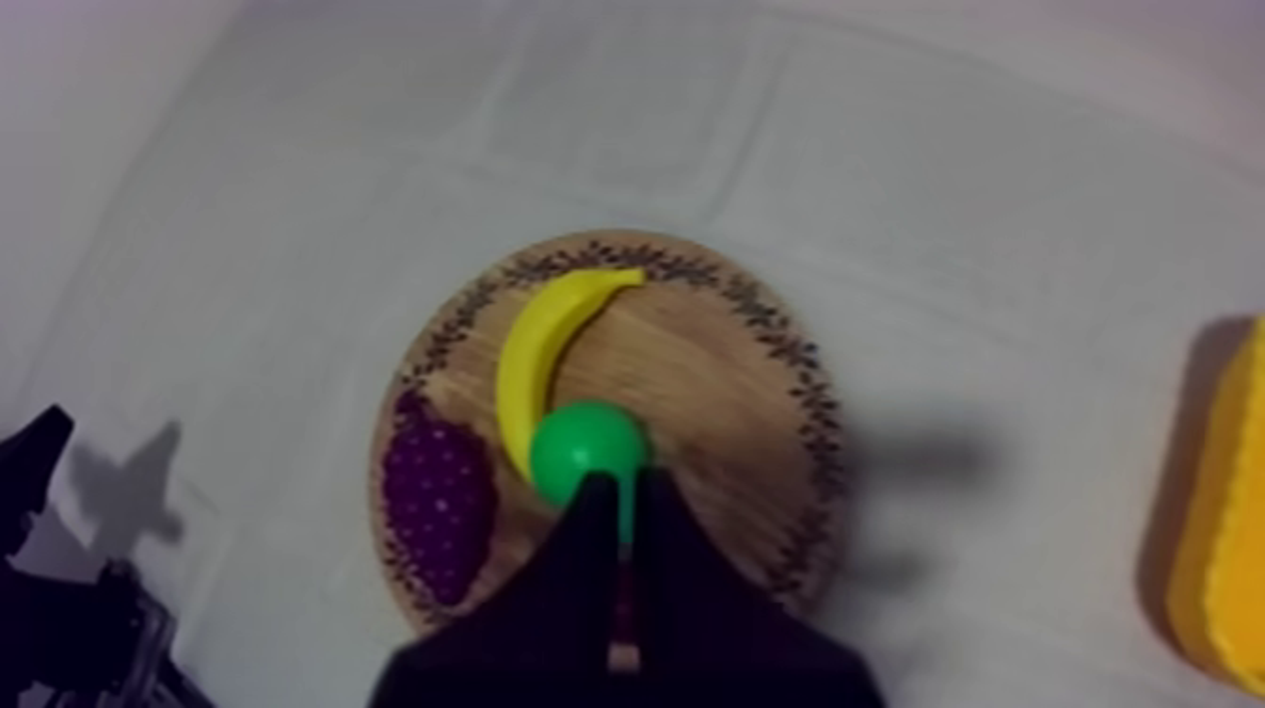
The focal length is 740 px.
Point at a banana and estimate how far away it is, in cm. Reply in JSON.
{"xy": [573, 296], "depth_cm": 44.6}
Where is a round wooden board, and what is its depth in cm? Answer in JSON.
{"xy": [695, 353], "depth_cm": 44.6}
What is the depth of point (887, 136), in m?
0.467
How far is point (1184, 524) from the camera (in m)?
0.344
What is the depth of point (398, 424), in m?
0.468
